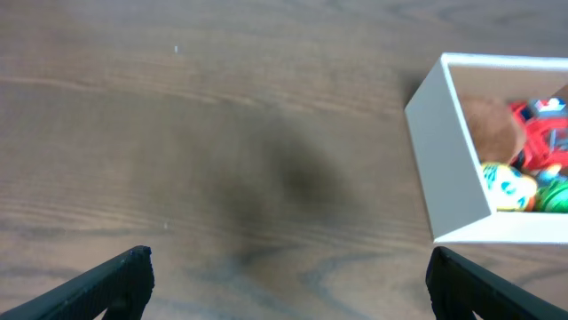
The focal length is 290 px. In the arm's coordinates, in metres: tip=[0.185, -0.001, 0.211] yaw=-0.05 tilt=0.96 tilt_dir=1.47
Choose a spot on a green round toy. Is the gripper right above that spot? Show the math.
Green round toy: pixel (553, 194)
Spot straight below the gripper: (270, 299)
Error right in the image ≈ 0.281 m
Error up in the image ≈ 0.094 m
Image right, in the arm's axes = (cos(yaw), sin(yaw)) = (cos(-0.05), sin(-0.05)) = (0.999, -0.050)
Image up, in the arm's axes = (-sin(yaw), cos(yaw)) = (0.050, 0.999)
Move = error right × image right + error up × image up = 0.281 × (0.999, -0.050) + 0.094 × (0.050, 0.999) = (0.285, 0.080) m
New position = tip + move = (0.185, -0.001) + (0.285, 0.080) = (0.470, 0.079) m
Length of the move = √(0.285² + 0.080²) = 0.296 m
Lined up (within 0.02 m)? 0.296 ≥ 0.02, so no
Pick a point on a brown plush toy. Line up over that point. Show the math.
Brown plush toy: pixel (495, 130)
Spot straight below the gripper: (270, 299)
Error right in the image ≈ 0.229 m
Error up in the image ≈ 0.157 m
Image right, in the arm's axes = (cos(yaw), sin(yaw)) = (cos(-0.05), sin(-0.05)) = (0.999, -0.050)
Image up, in the arm's axes = (-sin(yaw), cos(yaw)) = (0.050, 0.999)
Move = error right × image right + error up × image up = 0.229 × (0.999, -0.050) + 0.157 × (0.050, 0.999) = (0.237, 0.145) m
New position = tip + move = (0.185, -0.001) + (0.237, 0.145) = (0.422, 0.144) m
Length of the move = √(0.237² + 0.145²) = 0.278 m
Lined up before moving (within 0.02 m)? 0.278 ≥ 0.02, so no
